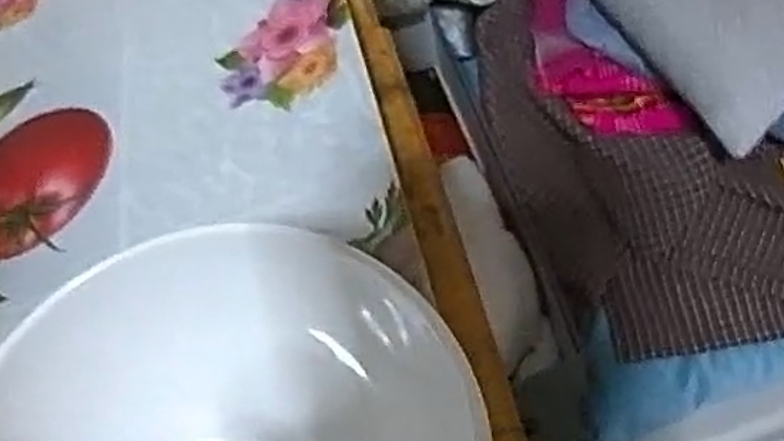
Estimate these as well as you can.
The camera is 0.184 meters above the table.
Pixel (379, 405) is 0.045 meters above the table.
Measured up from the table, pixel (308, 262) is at 0.057 meters.
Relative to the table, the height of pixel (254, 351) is 0.043 meters.
